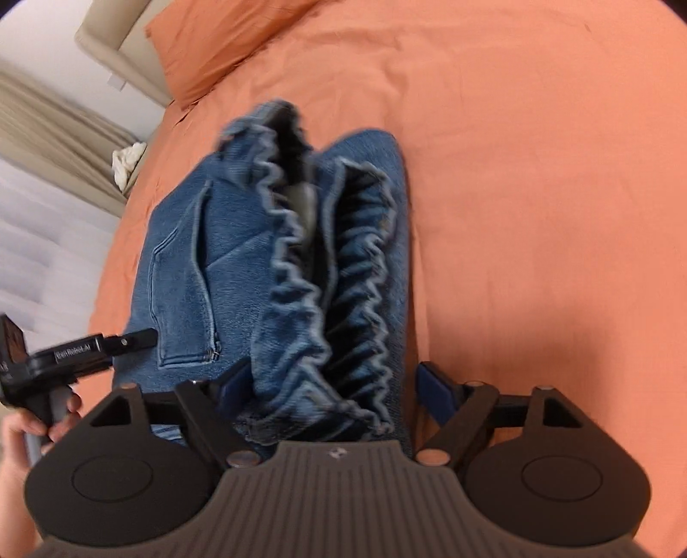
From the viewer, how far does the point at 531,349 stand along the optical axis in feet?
0.40

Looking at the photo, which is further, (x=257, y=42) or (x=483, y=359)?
(x=257, y=42)

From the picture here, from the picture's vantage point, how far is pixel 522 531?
34 mm

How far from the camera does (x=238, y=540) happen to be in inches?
1.36

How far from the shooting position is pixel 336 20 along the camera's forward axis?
36.5 centimetres

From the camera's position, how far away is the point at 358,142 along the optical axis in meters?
0.18

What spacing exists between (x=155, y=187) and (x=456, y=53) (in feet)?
2.10

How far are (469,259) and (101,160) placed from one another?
171.8 cm

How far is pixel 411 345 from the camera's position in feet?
0.50

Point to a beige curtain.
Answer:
(51, 128)

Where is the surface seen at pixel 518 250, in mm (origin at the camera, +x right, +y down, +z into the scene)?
(86, -20, 139)

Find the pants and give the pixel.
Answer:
(241, 266)

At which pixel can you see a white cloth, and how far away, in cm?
(127, 158), 117.3 cm

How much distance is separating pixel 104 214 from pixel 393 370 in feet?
5.35

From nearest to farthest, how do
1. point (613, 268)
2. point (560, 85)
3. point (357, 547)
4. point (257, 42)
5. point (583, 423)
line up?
point (357, 547), point (583, 423), point (613, 268), point (560, 85), point (257, 42)

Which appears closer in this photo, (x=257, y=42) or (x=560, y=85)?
(x=560, y=85)

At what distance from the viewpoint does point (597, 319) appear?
10.7 cm

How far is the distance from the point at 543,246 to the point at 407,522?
13.9 centimetres

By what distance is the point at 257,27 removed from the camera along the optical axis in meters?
0.48

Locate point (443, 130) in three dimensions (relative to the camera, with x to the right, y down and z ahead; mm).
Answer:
(68, -108, 188)
